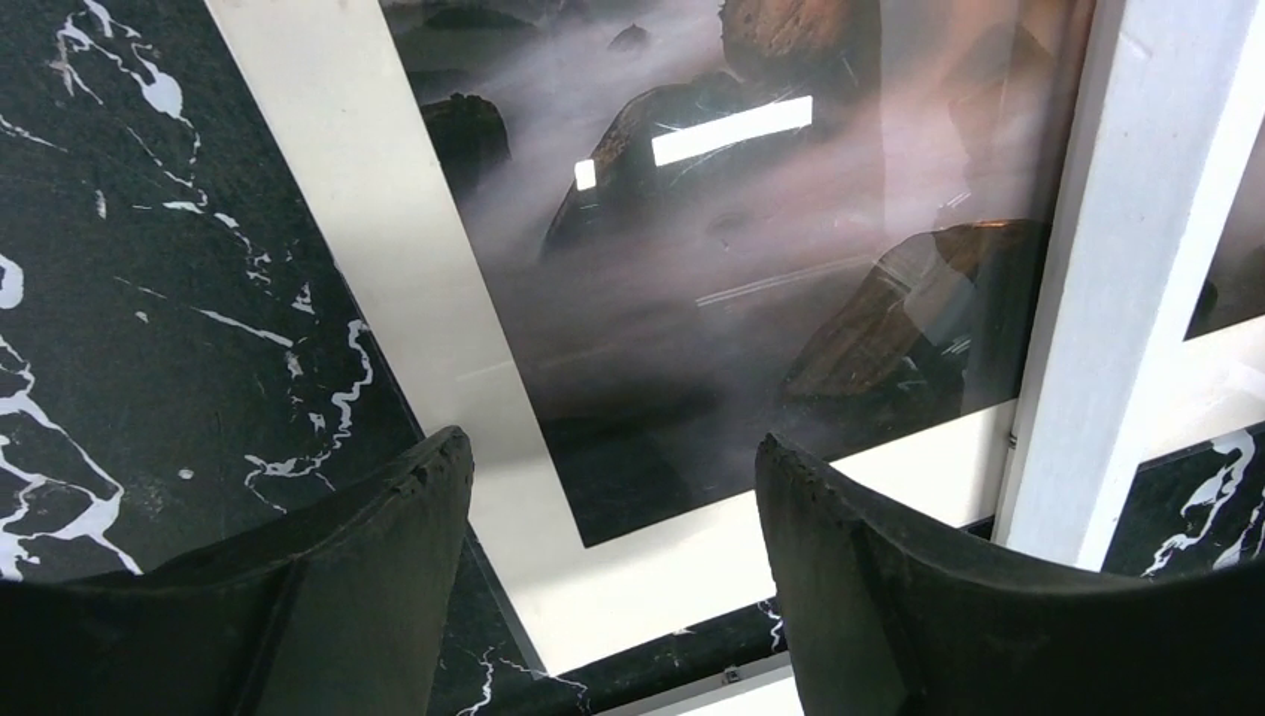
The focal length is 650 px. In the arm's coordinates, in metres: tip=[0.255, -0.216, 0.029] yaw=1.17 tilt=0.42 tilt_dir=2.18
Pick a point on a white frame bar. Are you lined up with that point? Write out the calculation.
White frame bar: pixel (1170, 108)
Where the gripper would land: (601, 417)
Offset right in the picture ~ 0.112 m
Offset up in the picture ~ 0.071 m
Picture right, in the arm's axes = (cos(yaw), sin(yaw)) = (cos(1.17), sin(1.17)) = (0.390, 0.921)
Picture up, in the arm's axes = (-sin(yaw), cos(yaw)) = (-0.921, 0.390)
Move = offset right * picture right + offset up * picture up = 0.112 * (0.390, 0.921) + 0.071 * (-0.921, 0.390) = (-0.022, 0.131) m
New position = tip + move = (0.255, -0.216) + (-0.022, 0.131) = (0.233, -0.085) m
Length of the move = sqrt((-0.022)**2 + 0.131**2) = 0.133 m
Lined up (within 0.02 m)? 0.133 >= 0.02, so no
